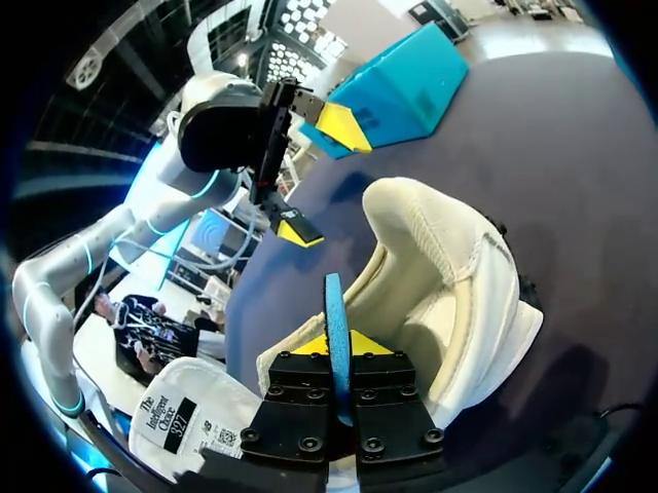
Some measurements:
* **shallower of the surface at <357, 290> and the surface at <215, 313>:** The surface at <357, 290>.
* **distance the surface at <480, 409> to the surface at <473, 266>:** 11.0 cm.
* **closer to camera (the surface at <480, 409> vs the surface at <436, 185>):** The surface at <480, 409>.
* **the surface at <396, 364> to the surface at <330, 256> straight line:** 26.1 cm.
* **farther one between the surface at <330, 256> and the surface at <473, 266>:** The surface at <330, 256>.
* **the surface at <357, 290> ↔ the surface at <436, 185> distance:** 17.8 cm.
